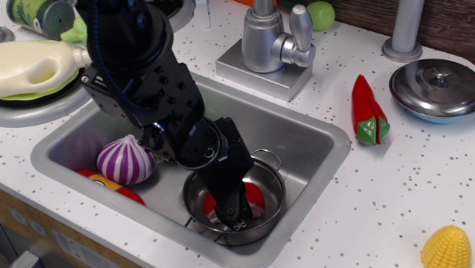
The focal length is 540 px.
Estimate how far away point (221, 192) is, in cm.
45.6
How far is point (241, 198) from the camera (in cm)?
46.9
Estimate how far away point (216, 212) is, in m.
0.465
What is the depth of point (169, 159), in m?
0.411
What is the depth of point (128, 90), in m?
0.304
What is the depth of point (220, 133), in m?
0.431
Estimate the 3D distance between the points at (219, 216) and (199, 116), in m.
0.104
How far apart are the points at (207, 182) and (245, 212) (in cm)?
4.4
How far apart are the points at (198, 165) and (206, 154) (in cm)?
1.1
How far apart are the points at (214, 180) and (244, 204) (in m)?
0.034
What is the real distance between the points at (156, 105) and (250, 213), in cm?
16.8
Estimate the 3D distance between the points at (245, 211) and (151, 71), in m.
0.186
